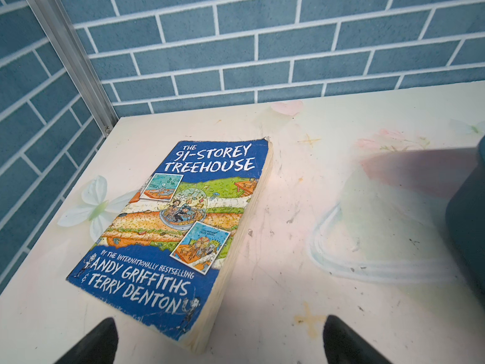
I need the approach-axis distance from the fingertips to the blue book near [186, 226]. (Unit: millimetres) Just the number. Answer: 98
With respect to the gripper, is the blue book near [186, 226] located on the left or on the right? Answer: left
